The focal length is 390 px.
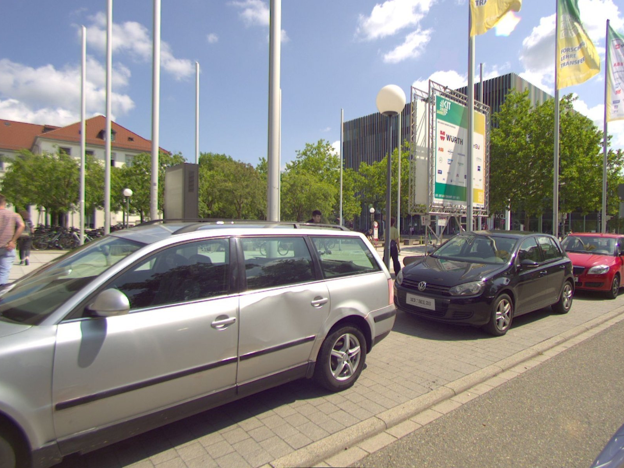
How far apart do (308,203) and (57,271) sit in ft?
89.7

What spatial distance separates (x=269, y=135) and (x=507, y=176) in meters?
30.0

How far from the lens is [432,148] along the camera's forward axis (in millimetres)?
11588

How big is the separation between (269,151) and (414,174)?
22.3ft

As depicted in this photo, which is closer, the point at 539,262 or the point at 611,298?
the point at 539,262

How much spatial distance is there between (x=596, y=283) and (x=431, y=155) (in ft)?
16.2

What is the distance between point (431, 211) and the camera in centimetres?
1067

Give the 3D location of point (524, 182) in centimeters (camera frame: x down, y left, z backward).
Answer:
(-418, -1804, -3214)

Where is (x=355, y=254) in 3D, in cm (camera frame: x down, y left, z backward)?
(118, -267, -2364)

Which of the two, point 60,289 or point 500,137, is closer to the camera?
point 60,289

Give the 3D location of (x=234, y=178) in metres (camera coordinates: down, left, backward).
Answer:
(-4.07, 5.82, -29.38)

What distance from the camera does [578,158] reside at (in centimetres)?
2602

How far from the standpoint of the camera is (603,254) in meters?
9.00

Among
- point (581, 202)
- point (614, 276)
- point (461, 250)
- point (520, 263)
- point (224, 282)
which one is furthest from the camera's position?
point (581, 202)

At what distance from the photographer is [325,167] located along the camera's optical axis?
1883 inches

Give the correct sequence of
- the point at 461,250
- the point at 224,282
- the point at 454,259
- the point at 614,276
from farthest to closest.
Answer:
the point at 614,276
the point at 461,250
the point at 454,259
the point at 224,282

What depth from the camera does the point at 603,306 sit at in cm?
771

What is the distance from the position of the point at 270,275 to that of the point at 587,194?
28.8m

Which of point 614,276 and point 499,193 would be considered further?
point 499,193

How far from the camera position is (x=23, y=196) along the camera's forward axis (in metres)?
21.8

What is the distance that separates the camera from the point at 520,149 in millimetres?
27223

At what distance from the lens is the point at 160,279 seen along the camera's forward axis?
3.92 metres

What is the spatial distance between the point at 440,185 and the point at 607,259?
433 cm
